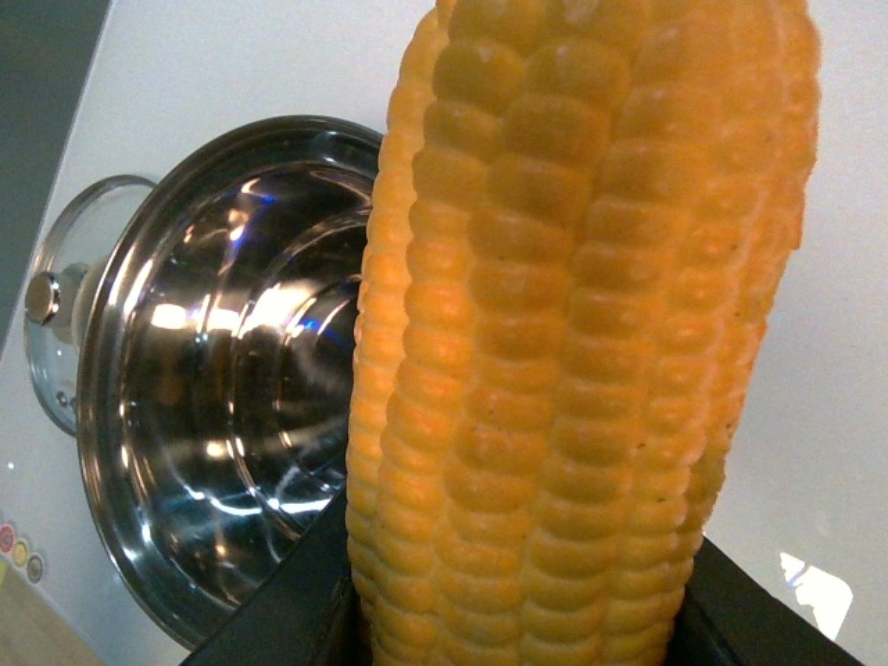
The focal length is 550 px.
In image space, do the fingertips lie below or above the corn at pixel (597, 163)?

below

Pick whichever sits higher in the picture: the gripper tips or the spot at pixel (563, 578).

the gripper tips

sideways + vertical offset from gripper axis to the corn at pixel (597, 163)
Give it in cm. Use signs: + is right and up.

(0.7, 5.8)

